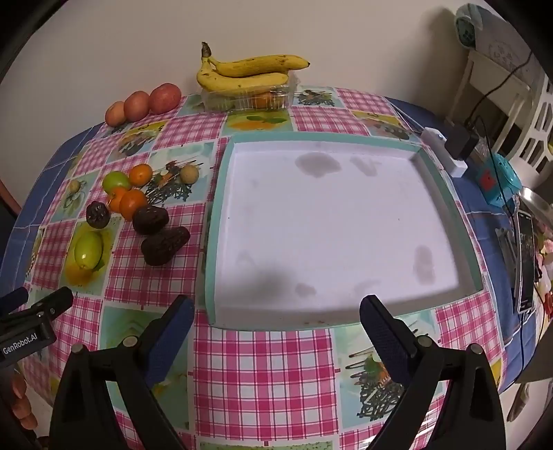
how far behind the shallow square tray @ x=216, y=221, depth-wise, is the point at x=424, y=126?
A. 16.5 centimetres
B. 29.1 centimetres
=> A
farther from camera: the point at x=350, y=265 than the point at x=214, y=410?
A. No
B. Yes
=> B
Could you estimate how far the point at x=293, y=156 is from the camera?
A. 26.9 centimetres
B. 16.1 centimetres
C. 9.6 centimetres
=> A
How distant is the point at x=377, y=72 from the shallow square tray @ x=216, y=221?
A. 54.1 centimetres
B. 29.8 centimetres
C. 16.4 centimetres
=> A
